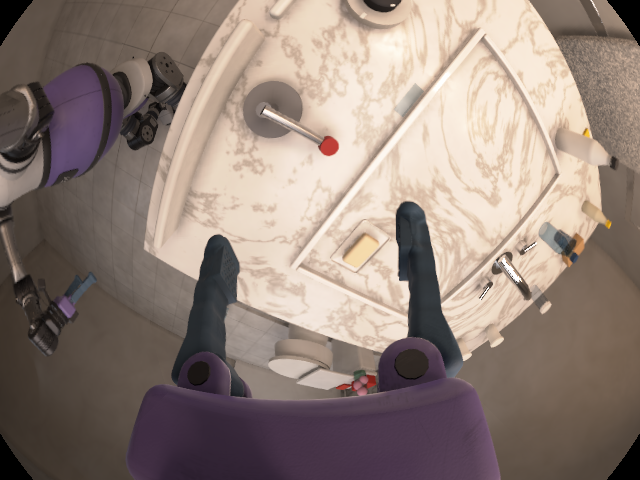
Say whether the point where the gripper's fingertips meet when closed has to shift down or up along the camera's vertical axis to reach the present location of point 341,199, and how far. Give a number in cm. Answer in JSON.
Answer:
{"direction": "up", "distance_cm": 8.2}

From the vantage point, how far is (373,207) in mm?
487

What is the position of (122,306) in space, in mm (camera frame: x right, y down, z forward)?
(-2607, 878, 2074)

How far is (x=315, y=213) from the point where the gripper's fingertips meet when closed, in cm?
36.3

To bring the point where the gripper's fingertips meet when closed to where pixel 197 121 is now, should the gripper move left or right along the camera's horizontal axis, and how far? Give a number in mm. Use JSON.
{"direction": "left", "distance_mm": 196}

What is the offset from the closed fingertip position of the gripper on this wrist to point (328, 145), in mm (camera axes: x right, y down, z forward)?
(20, -159, 226)

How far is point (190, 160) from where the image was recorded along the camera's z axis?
36.5 centimetres

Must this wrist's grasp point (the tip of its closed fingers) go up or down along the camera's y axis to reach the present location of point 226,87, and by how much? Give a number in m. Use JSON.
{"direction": "up", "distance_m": 0.265}

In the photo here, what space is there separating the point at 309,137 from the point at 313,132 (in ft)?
0.04

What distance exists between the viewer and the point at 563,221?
49.7 centimetres

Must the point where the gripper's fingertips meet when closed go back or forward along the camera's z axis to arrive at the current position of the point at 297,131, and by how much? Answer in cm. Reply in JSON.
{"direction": "forward", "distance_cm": 19.5}

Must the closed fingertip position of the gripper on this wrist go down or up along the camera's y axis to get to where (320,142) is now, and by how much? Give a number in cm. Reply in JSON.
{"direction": "up", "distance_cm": 16.3}

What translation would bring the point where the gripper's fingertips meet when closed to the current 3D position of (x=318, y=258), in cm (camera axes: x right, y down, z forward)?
(0.1, 4.8, 42.7)

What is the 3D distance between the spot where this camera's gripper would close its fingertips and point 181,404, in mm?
111

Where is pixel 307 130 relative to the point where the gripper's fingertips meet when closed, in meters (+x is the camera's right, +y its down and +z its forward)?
(-0.015, -0.175, 0.200)

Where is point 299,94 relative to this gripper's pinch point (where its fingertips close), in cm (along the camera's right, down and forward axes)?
(-3.3, -26.7, 22.0)

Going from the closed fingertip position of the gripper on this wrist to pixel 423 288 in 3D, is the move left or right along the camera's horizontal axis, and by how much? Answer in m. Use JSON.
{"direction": "right", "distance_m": 0.042}

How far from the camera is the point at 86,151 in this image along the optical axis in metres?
0.34

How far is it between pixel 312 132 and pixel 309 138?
0.037 ft

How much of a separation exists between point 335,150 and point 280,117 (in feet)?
0.38
